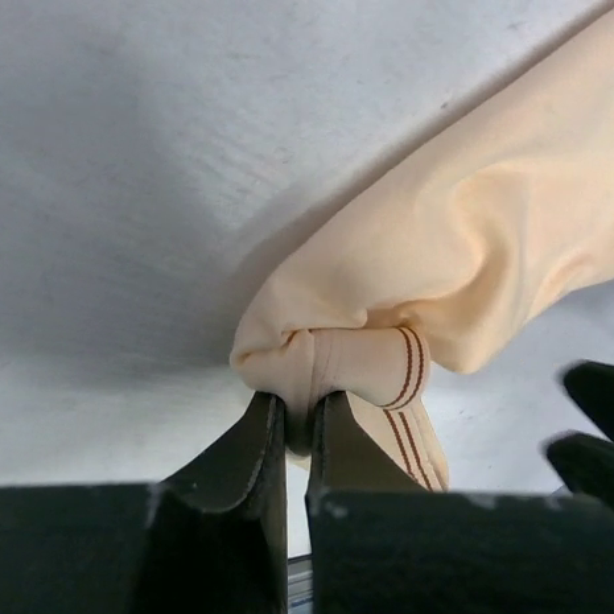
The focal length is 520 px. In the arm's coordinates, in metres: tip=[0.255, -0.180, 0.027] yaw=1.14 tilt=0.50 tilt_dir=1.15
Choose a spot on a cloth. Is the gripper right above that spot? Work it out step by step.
Cloth: pixel (584, 174)
Spot straight below the gripper: (289, 348)
Gap right in the picture ≈ 0.092 m
Gap up in the picture ≈ 0.038 m
Picture right, in the arm's axes = (cos(yaw), sin(yaw)) = (cos(1.14), sin(1.14)) = (0.418, 0.909)
Picture up, in the arm's axes = (-sin(yaw), cos(yaw)) = (-0.909, 0.418)
Move = gap right · picture right + gap up · picture up = 0.092 · (0.418, 0.909) + 0.038 · (-0.909, 0.418) = (0.004, 0.100) m
Target = tip + move = (0.255, -0.180) + (0.004, 0.100) = (0.259, -0.080) m
Distance to move = √(0.004² + 0.100²) = 0.100 m
Lined up (within 0.02 m)? 0.100 ≥ 0.02, so no
